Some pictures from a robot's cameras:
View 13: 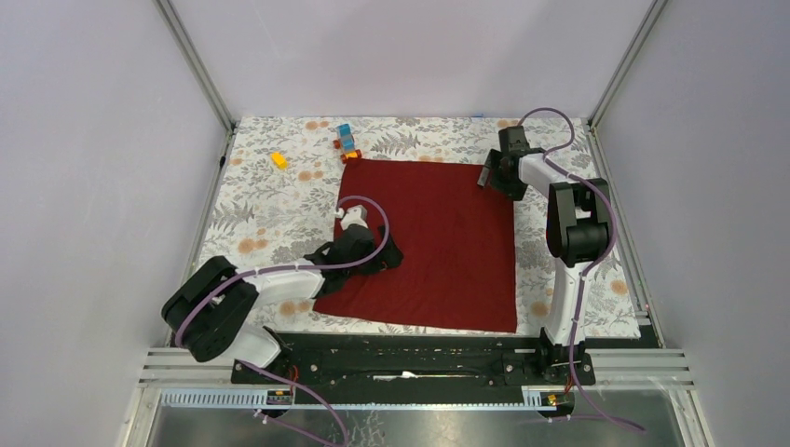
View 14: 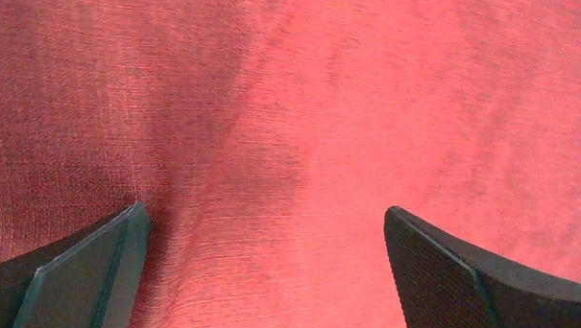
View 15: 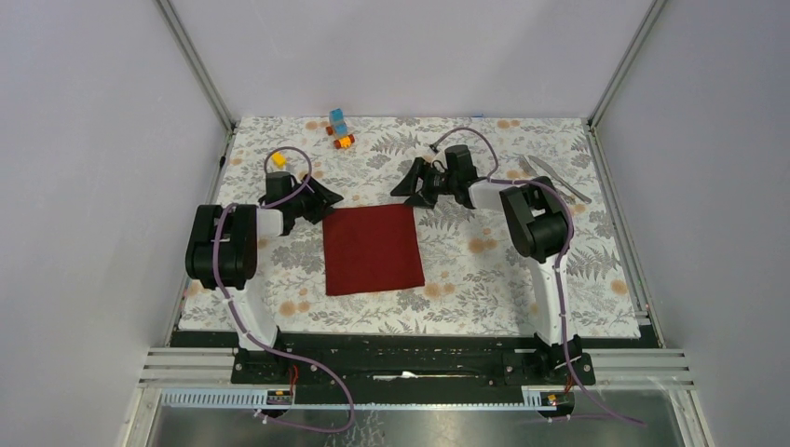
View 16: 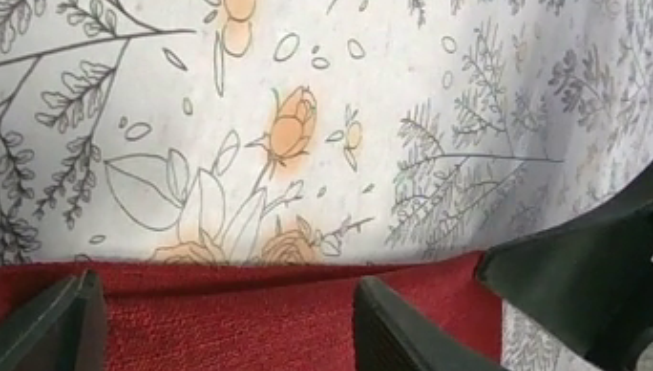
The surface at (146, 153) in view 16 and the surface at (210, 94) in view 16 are 2cm apart.
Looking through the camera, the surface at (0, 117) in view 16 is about 13cm away.
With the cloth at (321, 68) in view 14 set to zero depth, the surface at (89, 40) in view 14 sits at -5cm.
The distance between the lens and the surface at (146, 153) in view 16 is 16cm.
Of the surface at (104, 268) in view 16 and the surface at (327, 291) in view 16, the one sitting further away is the surface at (327, 291) in view 16.
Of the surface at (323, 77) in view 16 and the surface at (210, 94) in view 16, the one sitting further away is the surface at (323, 77) in view 16.
